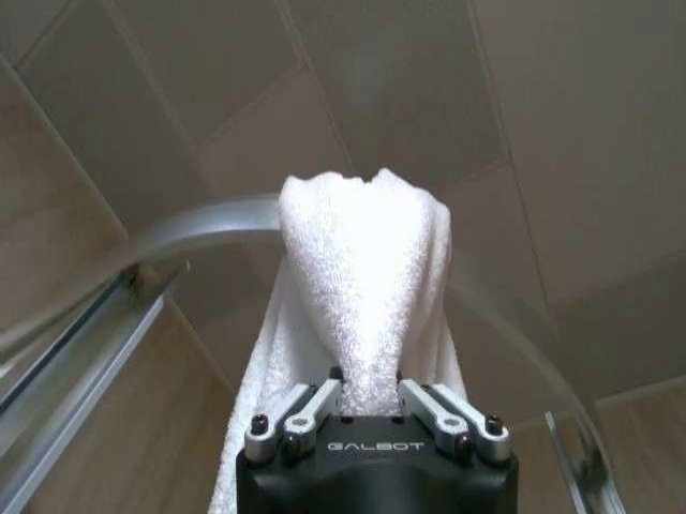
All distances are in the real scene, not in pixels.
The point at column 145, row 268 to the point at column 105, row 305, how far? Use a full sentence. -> A string stretched from the point at column 145, row 268 to the point at column 105, row 305 would measure 5.9cm.
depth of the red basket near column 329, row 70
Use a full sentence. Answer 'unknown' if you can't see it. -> unknown
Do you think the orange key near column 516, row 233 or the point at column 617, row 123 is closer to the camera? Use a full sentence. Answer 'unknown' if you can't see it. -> unknown
